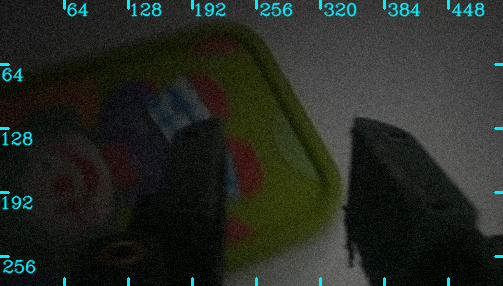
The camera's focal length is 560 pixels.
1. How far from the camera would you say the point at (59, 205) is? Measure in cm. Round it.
14
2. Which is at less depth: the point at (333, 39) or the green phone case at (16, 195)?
green phone case at (16, 195)
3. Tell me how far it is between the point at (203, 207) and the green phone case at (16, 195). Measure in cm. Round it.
9
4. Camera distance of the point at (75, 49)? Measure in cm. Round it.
18
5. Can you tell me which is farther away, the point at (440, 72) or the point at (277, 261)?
point at (440, 72)
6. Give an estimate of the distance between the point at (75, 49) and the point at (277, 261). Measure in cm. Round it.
9
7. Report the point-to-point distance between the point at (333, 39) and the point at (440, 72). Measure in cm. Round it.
4
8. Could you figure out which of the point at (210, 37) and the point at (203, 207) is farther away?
point at (210, 37)
